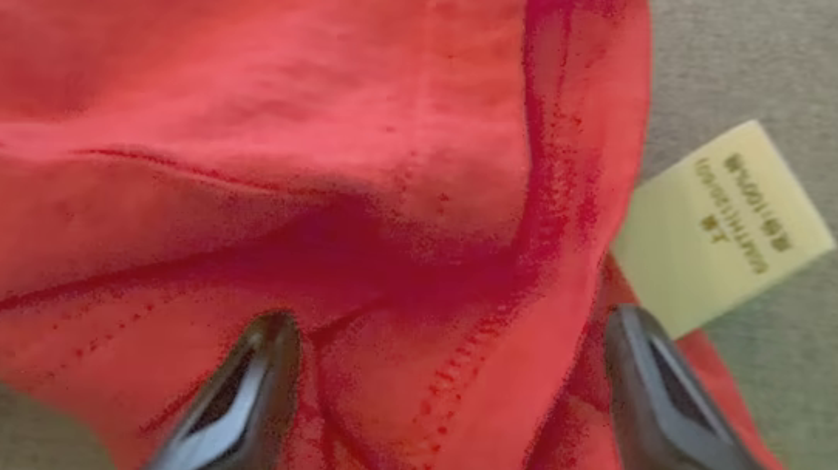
For a two-finger grasp, how wide is the white care label located at (722, 228)? Measure in cm.
Answer: 3.0
So how far away from us is the white care label located at (722, 228) in this picture? Measure in cm.
Answer: 12.3
